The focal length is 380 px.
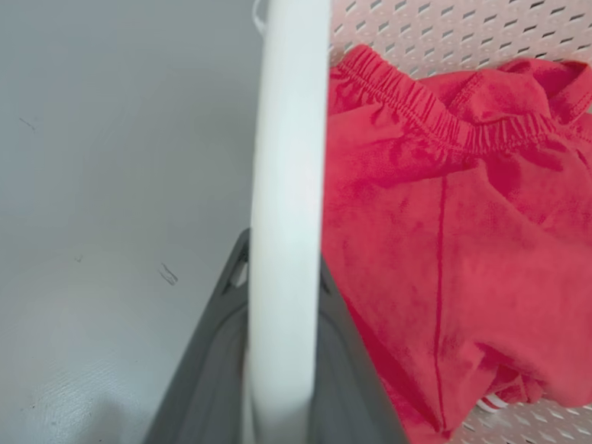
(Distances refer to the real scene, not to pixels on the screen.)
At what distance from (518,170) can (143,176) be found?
18.9 cm

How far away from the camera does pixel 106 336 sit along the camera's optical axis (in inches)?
8.04

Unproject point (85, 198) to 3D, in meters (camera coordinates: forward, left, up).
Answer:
(0.202, 0.120, 0.014)

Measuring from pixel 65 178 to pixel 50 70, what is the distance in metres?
0.063

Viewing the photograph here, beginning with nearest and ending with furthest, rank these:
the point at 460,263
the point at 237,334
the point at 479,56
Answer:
the point at 237,334
the point at 460,263
the point at 479,56

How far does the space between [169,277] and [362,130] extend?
5.44 inches

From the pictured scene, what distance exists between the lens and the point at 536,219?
14.7cm

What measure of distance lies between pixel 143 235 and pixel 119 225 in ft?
0.048

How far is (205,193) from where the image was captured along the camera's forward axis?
0.744 ft

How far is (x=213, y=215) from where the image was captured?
0.747 feet

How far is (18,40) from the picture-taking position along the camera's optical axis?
19.5 centimetres

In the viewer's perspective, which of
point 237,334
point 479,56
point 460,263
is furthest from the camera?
point 479,56

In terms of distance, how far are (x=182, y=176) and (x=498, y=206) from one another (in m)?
0.166

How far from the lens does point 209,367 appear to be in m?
0.061

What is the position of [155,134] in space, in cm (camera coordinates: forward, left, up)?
(21.9, 8.5, 5.4)

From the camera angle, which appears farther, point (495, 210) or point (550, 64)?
point (550, 64)

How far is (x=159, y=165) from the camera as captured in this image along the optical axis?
8.57 inches

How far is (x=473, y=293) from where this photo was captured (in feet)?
0.423

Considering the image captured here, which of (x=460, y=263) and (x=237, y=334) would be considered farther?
(x=460, y=263)

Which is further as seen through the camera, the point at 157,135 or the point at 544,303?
the point at 157,135

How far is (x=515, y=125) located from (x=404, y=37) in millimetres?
64

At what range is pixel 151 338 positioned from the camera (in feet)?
0.695

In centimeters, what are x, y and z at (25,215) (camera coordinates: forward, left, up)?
(19.2, 15.0, 0.3)
